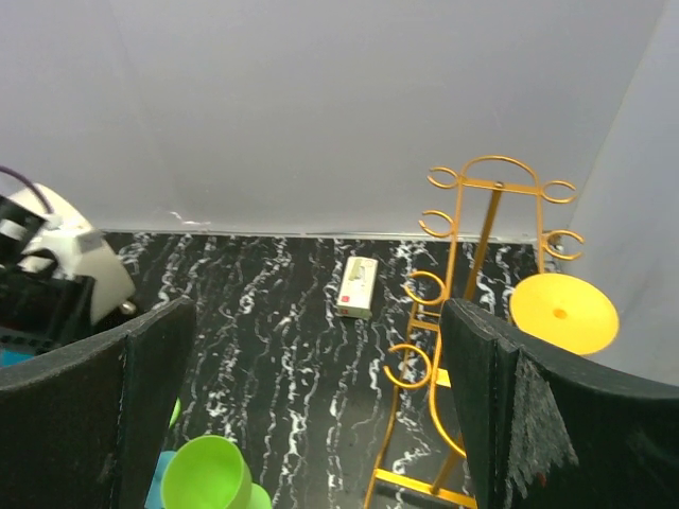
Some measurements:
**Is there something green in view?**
Yes, there is something green at the lower left.

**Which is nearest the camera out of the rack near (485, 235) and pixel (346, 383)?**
The rack near (485, 235).

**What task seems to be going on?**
Hanging cups or glasses on a rack

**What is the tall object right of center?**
A gold metal rack

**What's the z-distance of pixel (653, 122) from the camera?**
20.6 inches.

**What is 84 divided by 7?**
84 divided by 7 is 12.

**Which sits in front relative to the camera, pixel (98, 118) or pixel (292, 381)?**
Pixel (292, 381).

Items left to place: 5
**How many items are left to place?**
There are 5 items left to place.

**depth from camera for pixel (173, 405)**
5.0 inches.

